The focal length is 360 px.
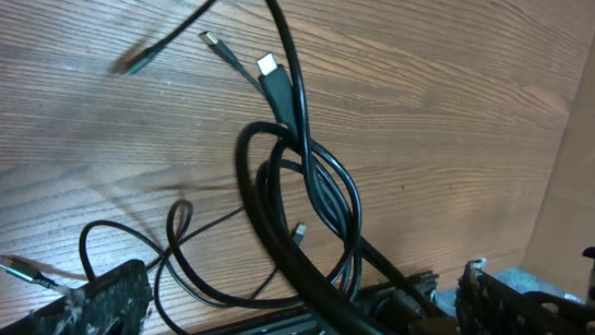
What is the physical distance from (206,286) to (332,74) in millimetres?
287

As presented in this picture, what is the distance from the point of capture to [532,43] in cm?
63.7

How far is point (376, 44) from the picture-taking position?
0.442m

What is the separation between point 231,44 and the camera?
347 millimetres

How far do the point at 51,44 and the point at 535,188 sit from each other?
94.3cm

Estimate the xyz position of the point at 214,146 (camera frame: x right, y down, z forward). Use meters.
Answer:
(-0.086, -0.022, 0.370)

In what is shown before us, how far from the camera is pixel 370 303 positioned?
0.544m

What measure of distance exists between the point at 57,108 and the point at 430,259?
616mm

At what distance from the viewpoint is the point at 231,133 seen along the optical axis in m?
0.376

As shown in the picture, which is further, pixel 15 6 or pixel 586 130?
pixel 586 130

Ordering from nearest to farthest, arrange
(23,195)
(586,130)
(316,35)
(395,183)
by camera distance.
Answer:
(23,195) → (316,35) → (395,183) → (586,130)

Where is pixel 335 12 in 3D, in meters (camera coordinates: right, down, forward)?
(0.044, -0.177, 0.398)

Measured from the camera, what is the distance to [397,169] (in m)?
0.534

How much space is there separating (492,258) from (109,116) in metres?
0.818

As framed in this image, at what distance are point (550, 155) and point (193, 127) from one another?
2.761ft

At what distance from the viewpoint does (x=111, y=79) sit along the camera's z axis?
0.993ft

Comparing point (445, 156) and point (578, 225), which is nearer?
point (445, 156)

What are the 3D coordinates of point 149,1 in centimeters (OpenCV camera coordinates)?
(-12.6, -14.1, 29.9)

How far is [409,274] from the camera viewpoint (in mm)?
634

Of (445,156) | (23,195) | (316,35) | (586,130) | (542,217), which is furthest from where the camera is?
(542,217)

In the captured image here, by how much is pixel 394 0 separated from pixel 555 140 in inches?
24.39

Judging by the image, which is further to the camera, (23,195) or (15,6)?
(23,195)

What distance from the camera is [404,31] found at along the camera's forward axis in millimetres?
462
